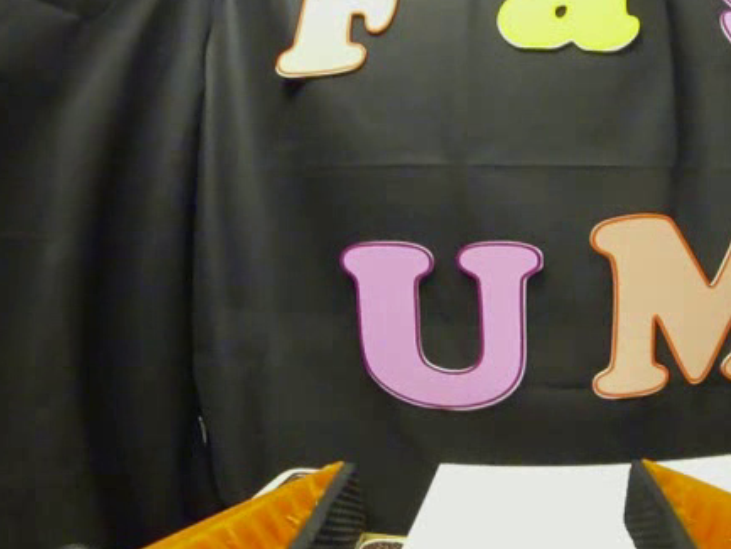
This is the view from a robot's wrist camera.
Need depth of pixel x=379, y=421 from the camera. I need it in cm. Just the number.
87
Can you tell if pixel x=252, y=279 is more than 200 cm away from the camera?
Nope
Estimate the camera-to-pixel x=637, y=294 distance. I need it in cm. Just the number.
67
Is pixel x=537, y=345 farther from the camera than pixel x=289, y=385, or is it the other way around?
pixel x=289, y=385
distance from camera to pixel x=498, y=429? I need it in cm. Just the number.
77
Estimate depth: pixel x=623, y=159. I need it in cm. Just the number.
68
